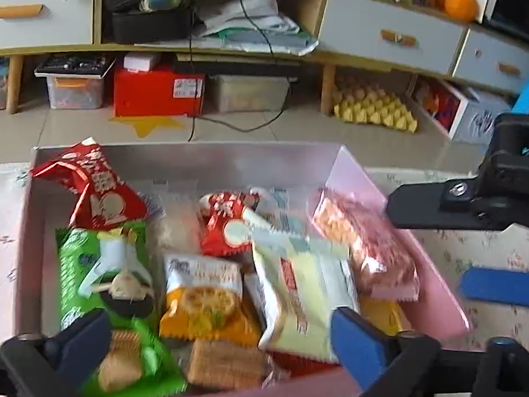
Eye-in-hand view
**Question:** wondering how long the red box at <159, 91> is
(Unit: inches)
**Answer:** 8.7 in.

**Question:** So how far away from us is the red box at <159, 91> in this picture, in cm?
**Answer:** 99.3 cm.

